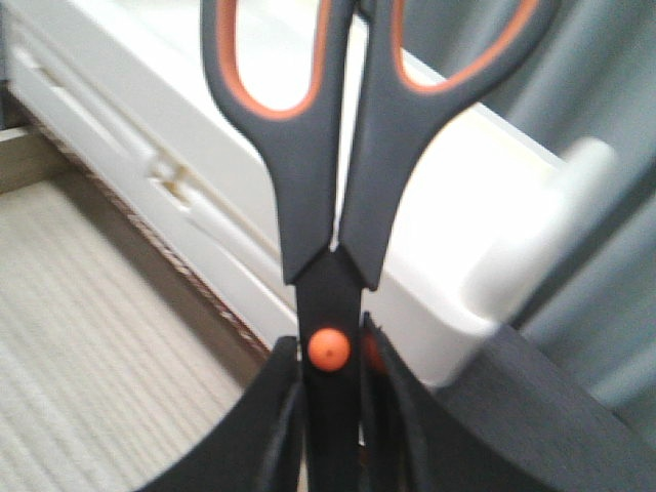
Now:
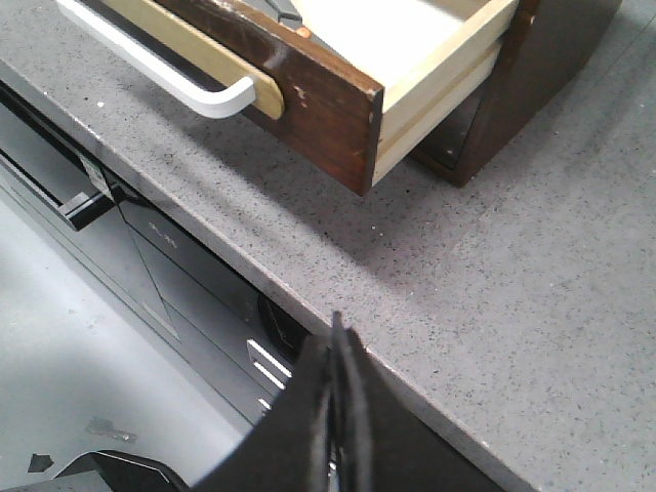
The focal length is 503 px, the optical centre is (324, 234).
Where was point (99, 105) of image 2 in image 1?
out of view
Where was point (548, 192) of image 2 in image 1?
out of view
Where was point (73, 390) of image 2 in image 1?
out of view
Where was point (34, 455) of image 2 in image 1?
out of view
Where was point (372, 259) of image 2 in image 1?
out of view
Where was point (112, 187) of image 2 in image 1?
out of view
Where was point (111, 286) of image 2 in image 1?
out of view
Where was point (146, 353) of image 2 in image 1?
out of view
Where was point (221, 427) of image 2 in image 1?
out of view
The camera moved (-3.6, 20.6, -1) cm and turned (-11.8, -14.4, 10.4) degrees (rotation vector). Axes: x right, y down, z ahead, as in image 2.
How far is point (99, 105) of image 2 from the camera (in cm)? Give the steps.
Match in image 1: out of view, so can't triangulate
Depth by eye ≈ 48.0 cm
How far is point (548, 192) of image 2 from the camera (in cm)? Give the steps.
Match in image 1: out of view, so can't triangulate
Depth by eye ≈ 44.6 cm
